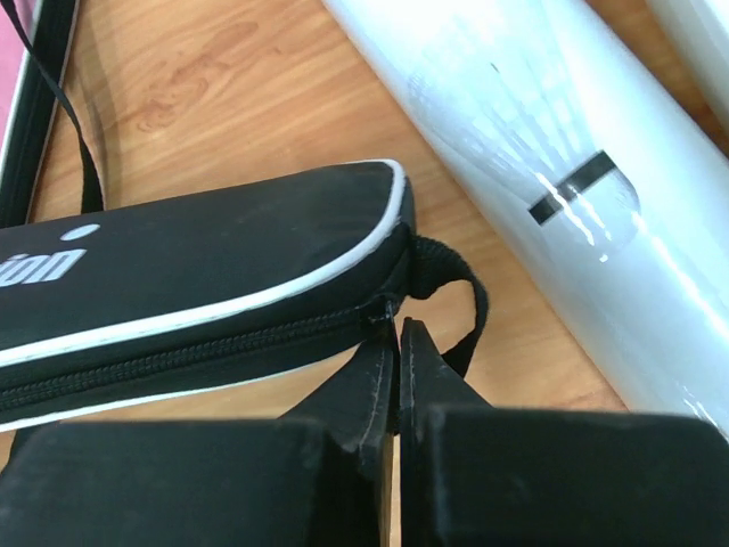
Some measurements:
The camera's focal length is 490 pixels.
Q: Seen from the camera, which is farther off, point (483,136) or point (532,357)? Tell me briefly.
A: It's point (532,357).
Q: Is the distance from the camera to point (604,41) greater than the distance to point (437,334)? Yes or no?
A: no
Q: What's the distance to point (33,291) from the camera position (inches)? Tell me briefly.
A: It's 5.3 inches away.
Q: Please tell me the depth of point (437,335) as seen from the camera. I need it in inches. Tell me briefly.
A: About 8.0 inches.
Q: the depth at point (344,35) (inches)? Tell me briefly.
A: Roughly 8.8 inches from the viewpoint.
